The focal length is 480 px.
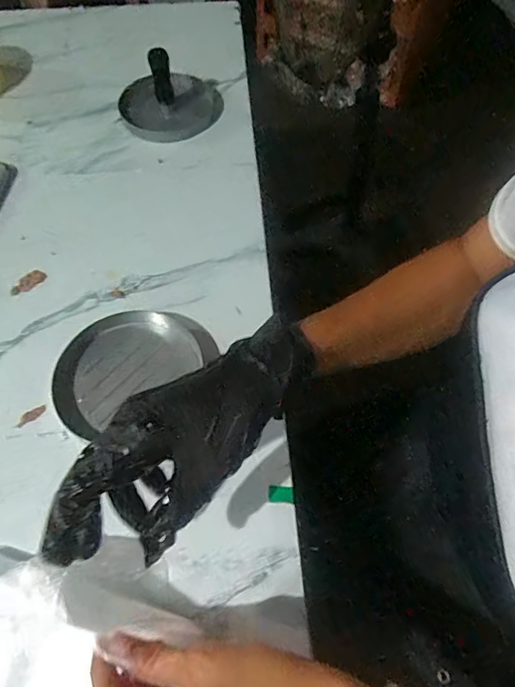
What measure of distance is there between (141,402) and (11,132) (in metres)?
0.442

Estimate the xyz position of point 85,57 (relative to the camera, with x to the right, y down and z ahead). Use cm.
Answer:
(-23.4, -38.9, 64.1)

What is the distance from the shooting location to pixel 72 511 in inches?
9.78

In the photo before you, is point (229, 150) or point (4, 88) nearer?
point (229, 150)

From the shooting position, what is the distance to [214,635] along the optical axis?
1.020ft

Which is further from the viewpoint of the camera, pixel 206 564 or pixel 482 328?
pixel 206 564

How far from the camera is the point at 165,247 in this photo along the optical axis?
1.525 feet

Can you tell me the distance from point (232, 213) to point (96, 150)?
0.602ft

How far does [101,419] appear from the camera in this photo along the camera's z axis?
1.248 ft

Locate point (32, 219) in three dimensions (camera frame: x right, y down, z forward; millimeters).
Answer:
(-226, -125, 481)

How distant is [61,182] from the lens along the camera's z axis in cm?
51.1

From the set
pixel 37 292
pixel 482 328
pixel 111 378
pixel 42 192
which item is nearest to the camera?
pixel 482 328

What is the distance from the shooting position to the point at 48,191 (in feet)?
1.643

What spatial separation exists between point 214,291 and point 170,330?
5.8 centimetres

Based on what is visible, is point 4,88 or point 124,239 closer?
point 124,239

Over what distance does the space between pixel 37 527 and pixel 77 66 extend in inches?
23.31

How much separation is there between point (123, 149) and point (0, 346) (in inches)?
10.27

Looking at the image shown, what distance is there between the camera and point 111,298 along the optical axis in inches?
17.16

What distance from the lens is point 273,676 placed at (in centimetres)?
24.2

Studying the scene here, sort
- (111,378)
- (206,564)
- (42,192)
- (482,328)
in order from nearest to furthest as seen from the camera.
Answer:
(482,328), (206,564), (111,378), (42,192)

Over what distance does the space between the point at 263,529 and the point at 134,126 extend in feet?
1.446

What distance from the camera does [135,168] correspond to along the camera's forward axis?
0.521 m

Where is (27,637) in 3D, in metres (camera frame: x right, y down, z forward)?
(-0.131, 0.167, 0.284)
